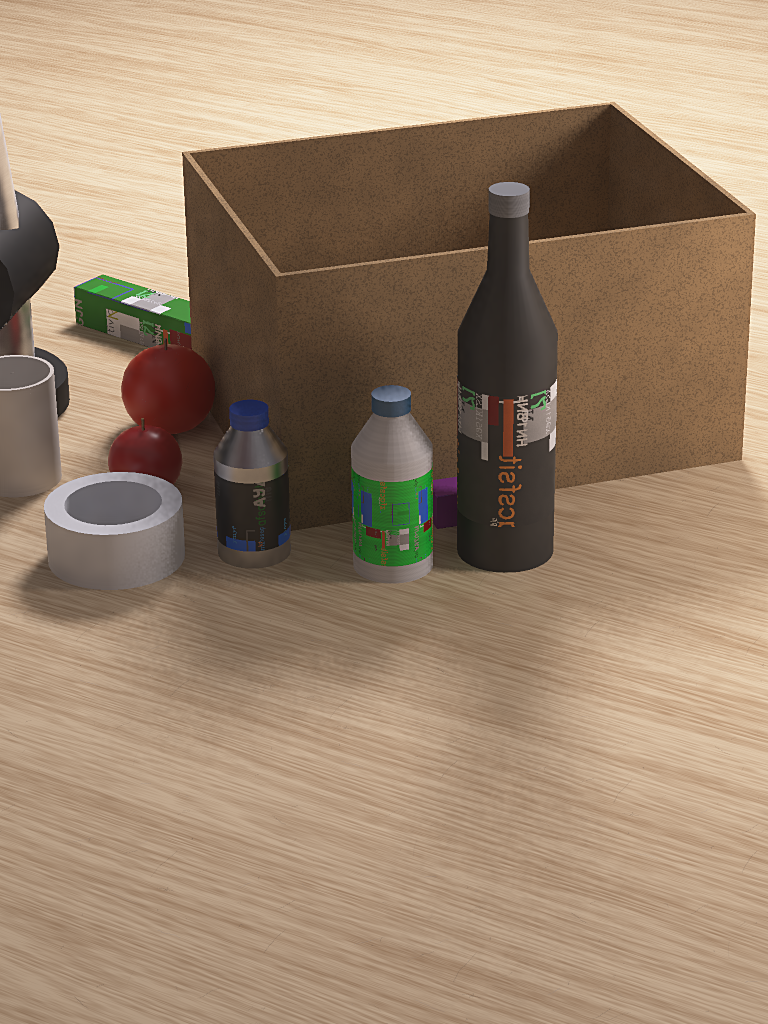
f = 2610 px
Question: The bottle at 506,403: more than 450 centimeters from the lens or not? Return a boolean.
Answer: false

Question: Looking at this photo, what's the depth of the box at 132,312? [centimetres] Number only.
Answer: 241

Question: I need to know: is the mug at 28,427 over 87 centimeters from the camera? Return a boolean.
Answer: true

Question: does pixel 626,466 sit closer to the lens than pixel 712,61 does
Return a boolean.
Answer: true

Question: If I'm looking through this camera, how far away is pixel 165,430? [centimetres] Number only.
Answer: 223

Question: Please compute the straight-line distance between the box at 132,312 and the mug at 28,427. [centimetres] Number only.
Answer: 32

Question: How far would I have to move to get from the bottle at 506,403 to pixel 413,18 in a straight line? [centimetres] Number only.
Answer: 149

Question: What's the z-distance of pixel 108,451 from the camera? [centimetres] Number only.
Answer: 222

